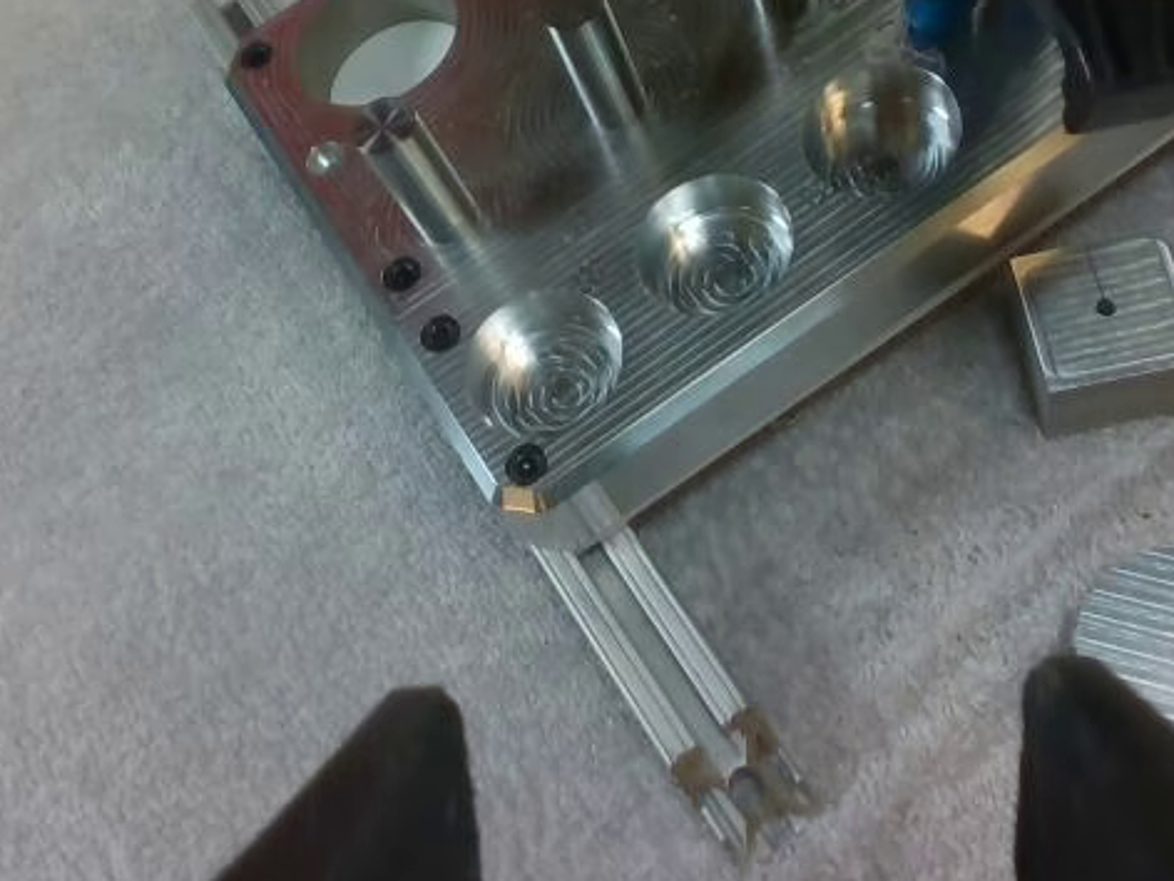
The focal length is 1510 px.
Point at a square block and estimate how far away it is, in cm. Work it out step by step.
Location: (1115, 354)
Edges: (1095, 247), (1127, 419)
Size in the image = √((1127 - 1095)² + (419 - 247)²) = 175 px
Real size ≈ 4.4 cm
Depth = focal length × real size / size in the image = 1510 × 4.4 / 175 = 38.0 cm
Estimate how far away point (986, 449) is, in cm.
40.1
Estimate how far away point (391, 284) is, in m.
0.396
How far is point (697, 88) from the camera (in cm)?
40.4
